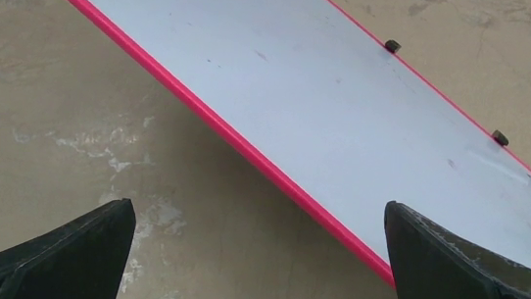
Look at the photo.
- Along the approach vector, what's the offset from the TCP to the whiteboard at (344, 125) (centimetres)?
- about 10.8 centimetres
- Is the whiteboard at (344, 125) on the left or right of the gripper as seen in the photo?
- right
